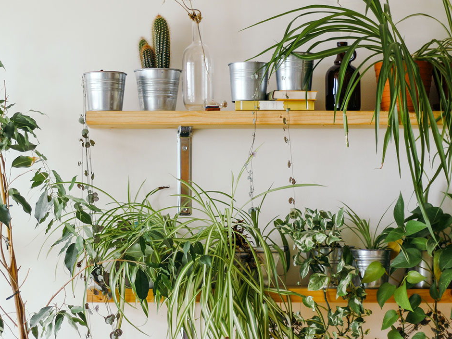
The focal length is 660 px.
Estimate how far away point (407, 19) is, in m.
1.910
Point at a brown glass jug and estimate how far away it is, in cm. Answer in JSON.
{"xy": [336, 82], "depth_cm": 179.0}
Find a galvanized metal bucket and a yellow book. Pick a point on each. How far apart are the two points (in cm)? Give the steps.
Galvanized metal bucket: at (157, 88), depth ≈ 172.8 cm
Yellow book: at (275, 106), depth ≈ 173.8 cm
Gap across the image ≈ 31.1 cm
Depth gap = 173.8 - 172.8 = 1.0 cm
Total distance = √(gap across the image² + depth gap²) = √(31.1² + 1.0²) = 31.1 cm
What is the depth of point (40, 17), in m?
1.865
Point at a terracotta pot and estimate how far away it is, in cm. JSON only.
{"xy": [425, 81], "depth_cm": 178.2}
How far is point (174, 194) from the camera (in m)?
1.808
